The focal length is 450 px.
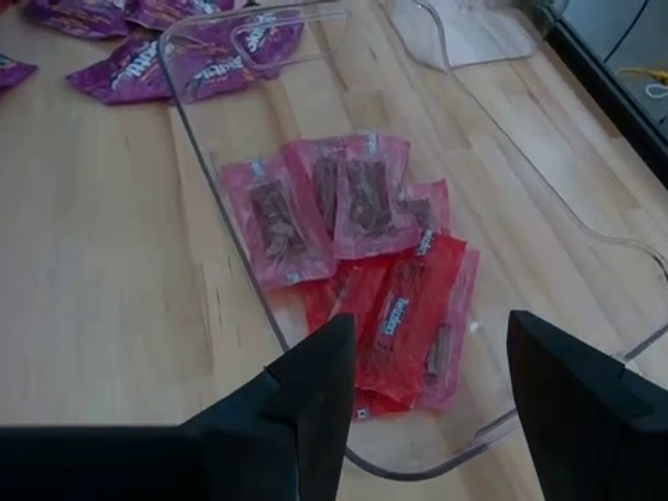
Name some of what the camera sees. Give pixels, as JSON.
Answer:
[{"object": "clear bin", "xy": [583, 251]}]

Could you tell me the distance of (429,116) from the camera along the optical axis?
386mm

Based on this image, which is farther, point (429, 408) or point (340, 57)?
point (340, 57)

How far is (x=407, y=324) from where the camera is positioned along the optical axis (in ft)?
0.845

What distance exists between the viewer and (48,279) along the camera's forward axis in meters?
0.281

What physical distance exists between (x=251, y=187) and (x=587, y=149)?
0.291 metres

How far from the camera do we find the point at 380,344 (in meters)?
0.251

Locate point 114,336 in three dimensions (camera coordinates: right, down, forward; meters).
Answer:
(-0.122, 0.048, 0.265)

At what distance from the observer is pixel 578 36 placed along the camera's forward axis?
0.445 meters

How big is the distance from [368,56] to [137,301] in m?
0.294

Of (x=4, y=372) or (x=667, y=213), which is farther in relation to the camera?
(x=667, y=213)

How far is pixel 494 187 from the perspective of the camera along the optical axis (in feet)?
1.144

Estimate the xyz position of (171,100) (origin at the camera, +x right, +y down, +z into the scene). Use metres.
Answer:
(-0.126, -0.117, 0.368)

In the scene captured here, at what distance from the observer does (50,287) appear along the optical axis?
27.8 cm

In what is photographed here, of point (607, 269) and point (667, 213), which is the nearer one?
point (607, 269)

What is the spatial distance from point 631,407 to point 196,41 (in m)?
0.423

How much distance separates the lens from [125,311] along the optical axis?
0.898 feet

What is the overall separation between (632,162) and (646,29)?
2373 mm
